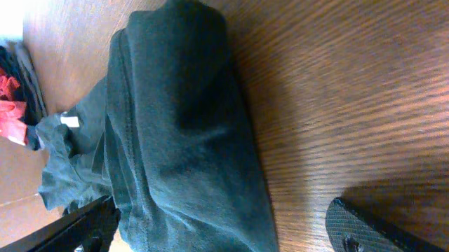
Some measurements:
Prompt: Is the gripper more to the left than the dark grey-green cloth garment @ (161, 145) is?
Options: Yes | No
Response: No

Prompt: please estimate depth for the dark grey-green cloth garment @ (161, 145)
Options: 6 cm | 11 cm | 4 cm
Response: 11 cm

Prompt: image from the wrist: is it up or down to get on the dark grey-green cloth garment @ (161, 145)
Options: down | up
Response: up

